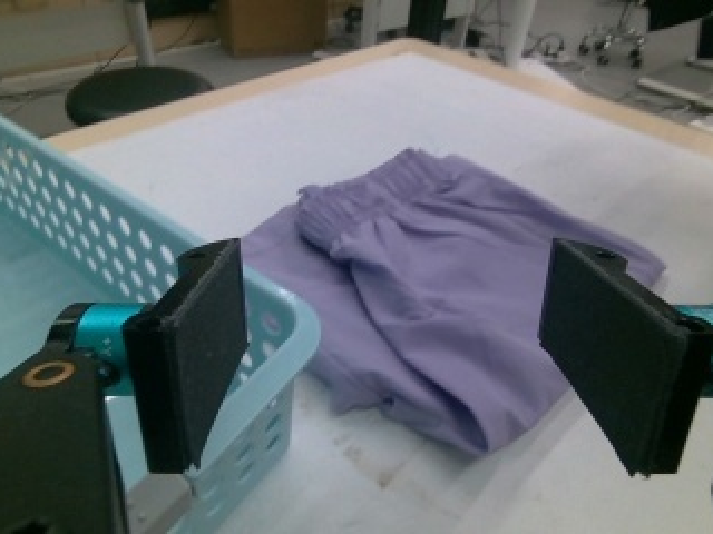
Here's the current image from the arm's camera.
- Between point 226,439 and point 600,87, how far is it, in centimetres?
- Just about 279.0 cm.
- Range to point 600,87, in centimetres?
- Point 600,87 sits about 242.8 cm away.
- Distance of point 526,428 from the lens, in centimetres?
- The depth is 22.1 cm.
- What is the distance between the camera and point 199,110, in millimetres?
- 478 mm.
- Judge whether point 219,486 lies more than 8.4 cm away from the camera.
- yes
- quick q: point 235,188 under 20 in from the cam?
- yes
